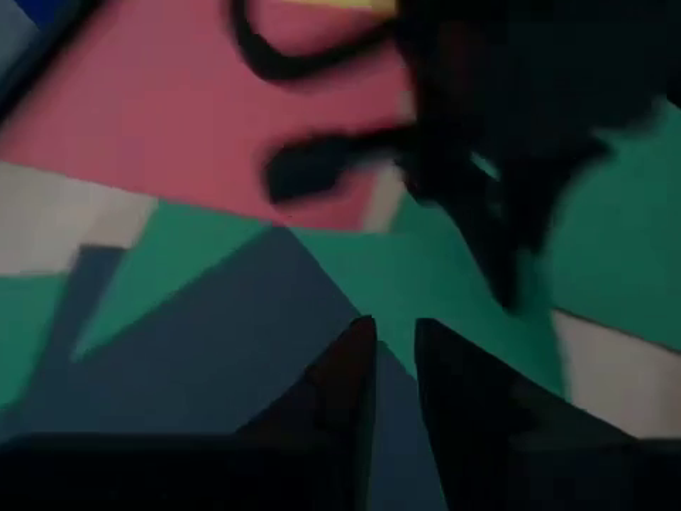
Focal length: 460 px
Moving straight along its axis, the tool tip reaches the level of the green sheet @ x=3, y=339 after 6.6 inches.
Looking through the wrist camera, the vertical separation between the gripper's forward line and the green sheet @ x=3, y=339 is 3.8 inches down.
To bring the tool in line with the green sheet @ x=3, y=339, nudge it left.
